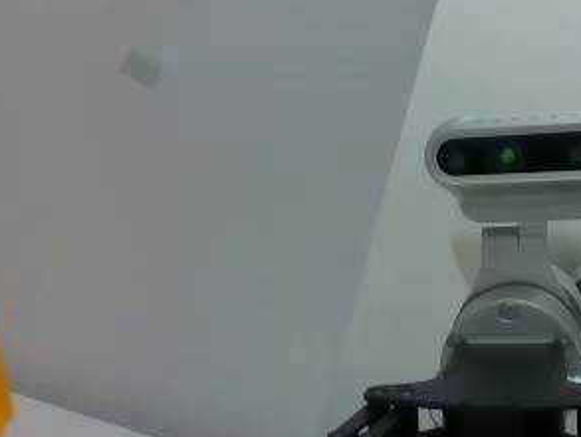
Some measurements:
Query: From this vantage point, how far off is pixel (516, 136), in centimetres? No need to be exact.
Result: Its depth is about 52 cm.
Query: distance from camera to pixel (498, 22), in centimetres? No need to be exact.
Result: Its depth is about 257 cm.
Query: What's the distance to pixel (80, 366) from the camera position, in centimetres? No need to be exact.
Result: Estimated at 92 cm.
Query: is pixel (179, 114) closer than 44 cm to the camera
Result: Nope
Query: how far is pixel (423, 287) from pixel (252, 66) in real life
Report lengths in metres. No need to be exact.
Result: Best guess: 1.74 m.
